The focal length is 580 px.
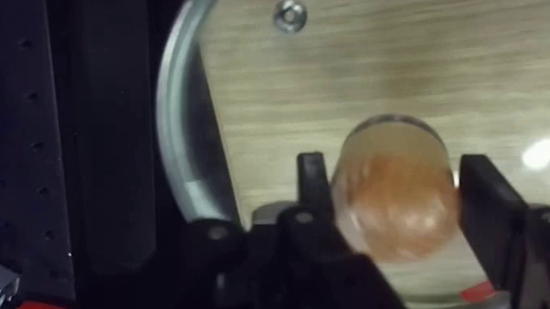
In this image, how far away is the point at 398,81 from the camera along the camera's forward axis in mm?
216

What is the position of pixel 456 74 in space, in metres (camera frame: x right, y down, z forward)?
(0.067, -0.030, 0.208)

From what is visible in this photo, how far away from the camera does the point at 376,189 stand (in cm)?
15.4

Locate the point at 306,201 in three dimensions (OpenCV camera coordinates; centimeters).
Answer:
(0.7, 1.1, 13.6)

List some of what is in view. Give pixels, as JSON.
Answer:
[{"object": "glass lid", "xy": [419, 56]}]

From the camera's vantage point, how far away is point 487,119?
0.694ft

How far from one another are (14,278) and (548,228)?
0.296 m

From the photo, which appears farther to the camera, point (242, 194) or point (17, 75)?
point (17, 75)

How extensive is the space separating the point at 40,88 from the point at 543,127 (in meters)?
0.223

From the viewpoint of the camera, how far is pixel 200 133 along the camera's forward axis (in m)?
0.246

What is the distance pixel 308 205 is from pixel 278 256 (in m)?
0.017

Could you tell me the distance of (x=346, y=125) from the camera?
8.99 inches

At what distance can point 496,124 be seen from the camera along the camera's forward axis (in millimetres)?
212

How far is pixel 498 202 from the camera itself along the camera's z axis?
5.39 inches

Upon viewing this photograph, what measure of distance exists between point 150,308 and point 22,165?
9.11 inches

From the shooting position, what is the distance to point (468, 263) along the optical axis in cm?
23.6

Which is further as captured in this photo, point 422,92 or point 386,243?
point 422,92

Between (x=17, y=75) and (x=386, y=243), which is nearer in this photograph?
(x=386, y=243)
